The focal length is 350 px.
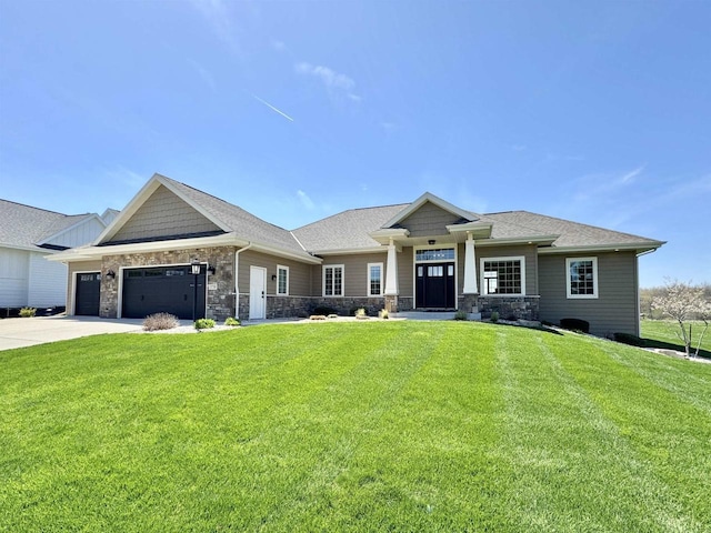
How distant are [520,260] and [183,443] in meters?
13.8

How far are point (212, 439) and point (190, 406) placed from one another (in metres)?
0.94

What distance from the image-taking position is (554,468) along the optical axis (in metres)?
2.84

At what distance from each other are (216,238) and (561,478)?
12480 millimetres

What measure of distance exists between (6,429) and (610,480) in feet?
18.3

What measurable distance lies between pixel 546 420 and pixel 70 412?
5.18 m

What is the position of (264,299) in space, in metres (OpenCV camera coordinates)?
(-3.72, 1.35, 14.56)

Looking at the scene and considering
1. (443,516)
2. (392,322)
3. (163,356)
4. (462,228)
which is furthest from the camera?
(462,228)

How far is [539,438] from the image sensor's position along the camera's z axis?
3.33 meters

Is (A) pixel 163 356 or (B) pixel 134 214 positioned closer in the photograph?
(A) pixel 163 356

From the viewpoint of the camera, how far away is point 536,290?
1380cm

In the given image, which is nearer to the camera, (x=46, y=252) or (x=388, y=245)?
(x=388, y=245)

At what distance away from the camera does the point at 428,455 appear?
117 inches

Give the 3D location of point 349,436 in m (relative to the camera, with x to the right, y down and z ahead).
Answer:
(-0.06, 1.59, 3.30)

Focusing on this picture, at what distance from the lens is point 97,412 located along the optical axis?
3.92 meters

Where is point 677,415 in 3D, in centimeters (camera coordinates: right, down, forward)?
(361, 168, 398)

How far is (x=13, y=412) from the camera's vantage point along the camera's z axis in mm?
4023

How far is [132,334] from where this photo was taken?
29.2 feet

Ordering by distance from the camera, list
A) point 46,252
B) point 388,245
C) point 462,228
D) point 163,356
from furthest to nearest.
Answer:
point 46,252 > point 388,245 > point 462,228 > point 163,356

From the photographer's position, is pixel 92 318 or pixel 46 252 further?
pixel 46 252

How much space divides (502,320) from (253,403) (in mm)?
11459

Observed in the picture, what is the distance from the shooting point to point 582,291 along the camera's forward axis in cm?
1451

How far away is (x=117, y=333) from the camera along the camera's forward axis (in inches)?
364
